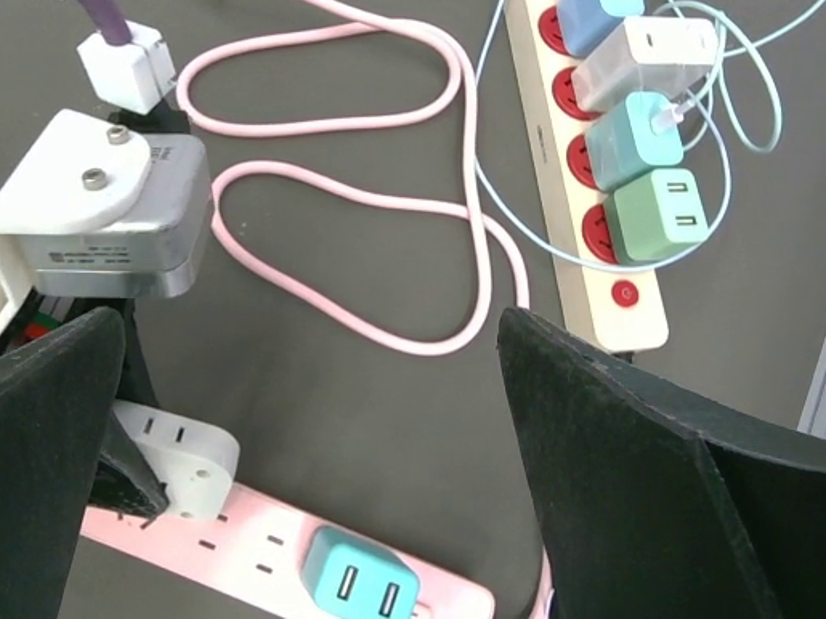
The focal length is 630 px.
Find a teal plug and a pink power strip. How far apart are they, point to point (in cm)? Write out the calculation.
Teal plug: at (626, 146), depth: about 33.5 cm
Pink power strip: at (246, 554), depth: about 28.3 cm
Difference across the image: about 27.6 cm
Depth difference = 33.5 - 28.3 = 5.2 cm
Distance = sqrt(difference across the image^2 + depth difference^2) = sqrt(27.6^2 + 5.2^2) = 28.1 cm
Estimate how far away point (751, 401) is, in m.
0.376
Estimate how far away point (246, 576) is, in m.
0.280
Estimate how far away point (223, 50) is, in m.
0.380
